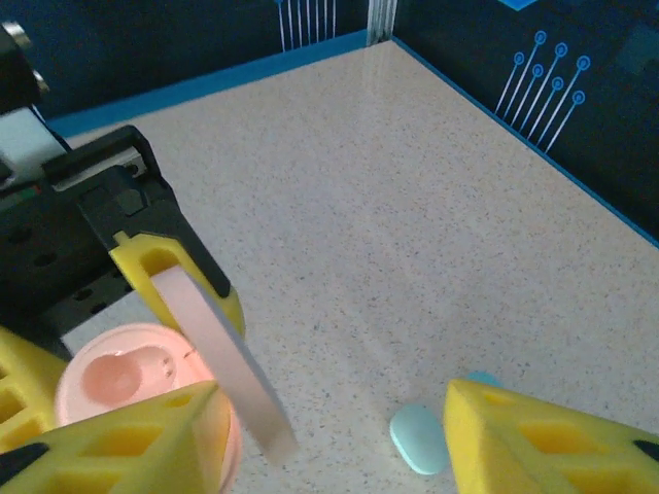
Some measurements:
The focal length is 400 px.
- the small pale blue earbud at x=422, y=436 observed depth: 34.7 centimeters
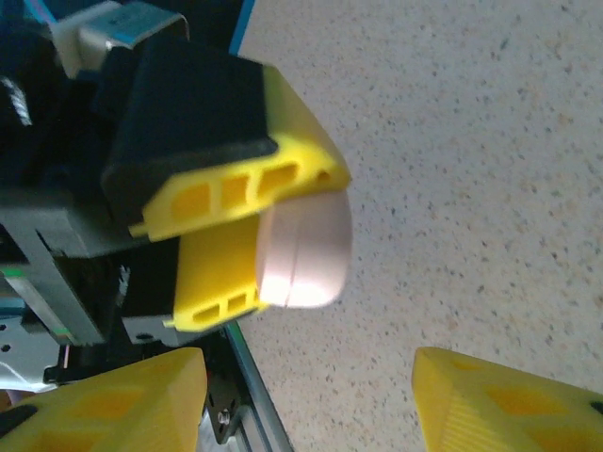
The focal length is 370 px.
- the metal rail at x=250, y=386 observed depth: 34.3 centimeters
